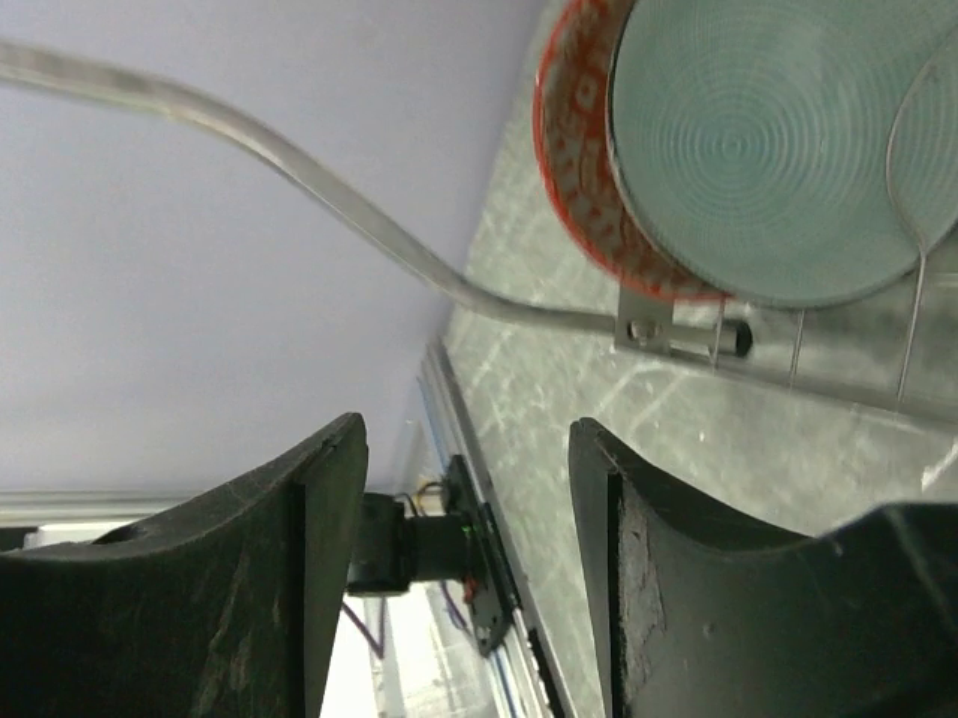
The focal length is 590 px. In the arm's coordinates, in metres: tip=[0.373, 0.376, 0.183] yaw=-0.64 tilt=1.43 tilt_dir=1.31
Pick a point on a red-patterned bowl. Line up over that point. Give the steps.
Red-patterned bowl: at (571, 138)
Where the gripper would land: (920, 452)
Error right in the picture ≈ -0.001 m
Error up in the picture ≈ 0.094 m
Picture right, in the arm's axes = (cos(yaw), sin(yaw)) = (cos(-0.64), sin(-0.64)) = (0.802, -0.597)
Picture up, in the arm's axes = (-sin(yaw), cos(yaw)) = (0.597, 0.802)
Move = error right × picture right + error up × picture up = -0.001 × (0.802, -0.597) + 0.094 × (0.597, 0.802) = (0.055, 0.076) m
New position = tip + move = (0.373, 0.376) + (0.055, 0.076) = (0.428, 0.452) m
Distance to move = √(0.055² + 0.076²) = 0.094 m
Lined up already (within 0.02 m)? 0.094 ≥ 0.02, so no
